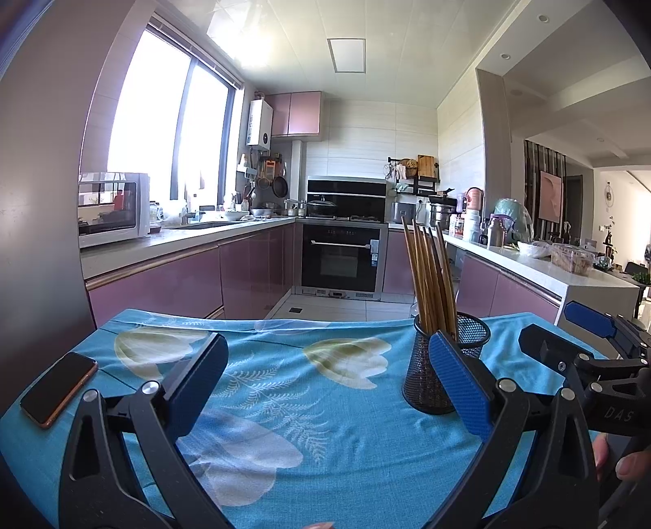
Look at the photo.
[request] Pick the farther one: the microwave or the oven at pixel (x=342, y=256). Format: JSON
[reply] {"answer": "oven"}
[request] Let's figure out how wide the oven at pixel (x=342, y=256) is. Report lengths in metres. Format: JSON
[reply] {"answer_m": 0.84}
